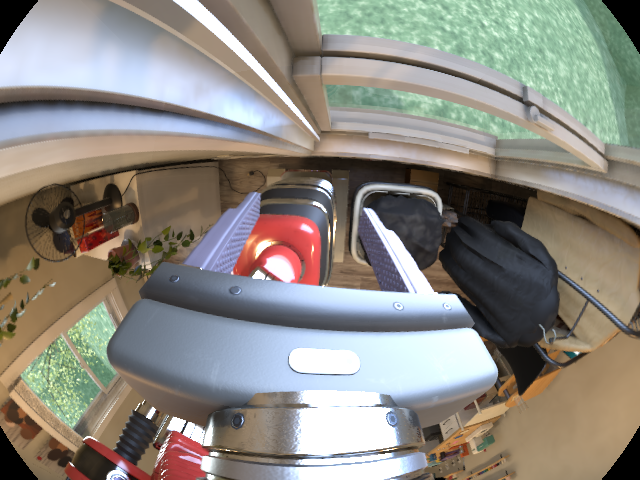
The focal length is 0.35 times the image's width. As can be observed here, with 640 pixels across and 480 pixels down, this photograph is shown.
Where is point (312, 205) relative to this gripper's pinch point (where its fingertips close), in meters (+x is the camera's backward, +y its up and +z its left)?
(-0.626, 0.103, 0.019)

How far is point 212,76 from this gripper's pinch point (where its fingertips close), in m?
0.14

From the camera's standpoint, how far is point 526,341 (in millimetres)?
447

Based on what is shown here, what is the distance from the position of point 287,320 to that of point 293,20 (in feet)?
0.80

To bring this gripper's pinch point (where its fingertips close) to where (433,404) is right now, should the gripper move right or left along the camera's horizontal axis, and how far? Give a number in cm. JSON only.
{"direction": "right", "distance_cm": 4.1}

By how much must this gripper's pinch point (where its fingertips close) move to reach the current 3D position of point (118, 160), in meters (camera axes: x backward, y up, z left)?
(-0.142, 0.161, 0.466)

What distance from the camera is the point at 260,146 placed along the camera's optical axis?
0.904 feet

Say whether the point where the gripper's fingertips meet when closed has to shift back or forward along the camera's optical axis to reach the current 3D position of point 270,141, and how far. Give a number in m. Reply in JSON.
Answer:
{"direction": "forward", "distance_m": 0.092}

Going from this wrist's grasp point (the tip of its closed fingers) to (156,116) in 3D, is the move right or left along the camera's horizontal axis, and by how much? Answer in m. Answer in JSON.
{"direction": "left", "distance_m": 0.080}

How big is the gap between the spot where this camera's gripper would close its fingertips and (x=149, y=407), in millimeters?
473

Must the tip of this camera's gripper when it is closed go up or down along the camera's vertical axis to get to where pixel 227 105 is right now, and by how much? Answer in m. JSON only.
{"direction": "up", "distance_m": 0.078}

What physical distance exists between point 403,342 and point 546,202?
1.07m

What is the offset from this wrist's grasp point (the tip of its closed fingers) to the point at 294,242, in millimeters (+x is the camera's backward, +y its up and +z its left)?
(-501, -34, 73)

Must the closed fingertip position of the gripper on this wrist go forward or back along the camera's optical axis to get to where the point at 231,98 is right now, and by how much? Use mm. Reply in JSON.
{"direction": "back", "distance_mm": 62}

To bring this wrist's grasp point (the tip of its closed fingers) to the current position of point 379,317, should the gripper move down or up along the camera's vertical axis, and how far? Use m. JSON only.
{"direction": "down", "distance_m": 0.053}

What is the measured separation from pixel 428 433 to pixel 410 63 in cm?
428.7

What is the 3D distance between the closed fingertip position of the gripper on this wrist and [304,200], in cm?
64.1

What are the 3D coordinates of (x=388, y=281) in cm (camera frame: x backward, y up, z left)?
(-13.0, -2.5, -4.2)

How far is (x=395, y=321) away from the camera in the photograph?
70mm

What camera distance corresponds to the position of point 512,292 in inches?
21.00
